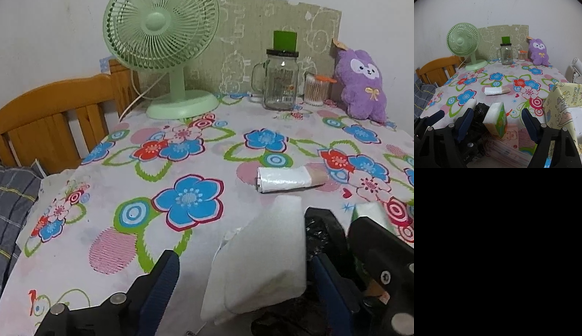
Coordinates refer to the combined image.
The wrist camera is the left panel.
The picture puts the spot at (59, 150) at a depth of 73.6 centimetres.
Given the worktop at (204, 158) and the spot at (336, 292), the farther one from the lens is the worktop at (204, 158).
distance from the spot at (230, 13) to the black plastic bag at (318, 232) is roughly 58.9 centimetres
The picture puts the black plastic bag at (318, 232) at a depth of 12.7 centimetres.
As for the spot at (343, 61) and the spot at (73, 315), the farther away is the spot at (343, 61).
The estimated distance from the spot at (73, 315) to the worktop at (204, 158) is 28.5 centimetres.
